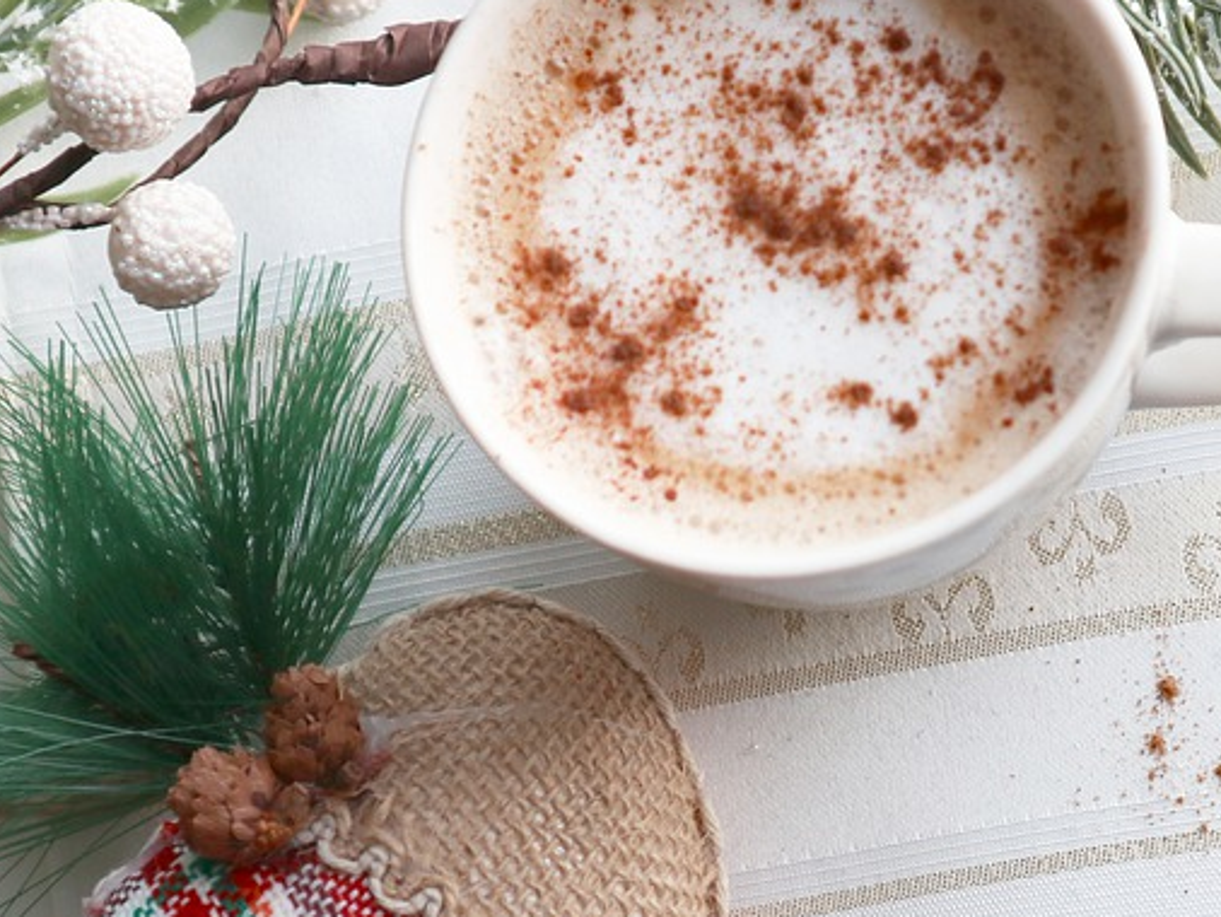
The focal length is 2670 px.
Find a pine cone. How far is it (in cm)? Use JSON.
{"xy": [235, 807], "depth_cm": 31.5}
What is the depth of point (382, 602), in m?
0.352
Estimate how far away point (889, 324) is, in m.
0.290
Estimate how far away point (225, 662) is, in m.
0.331
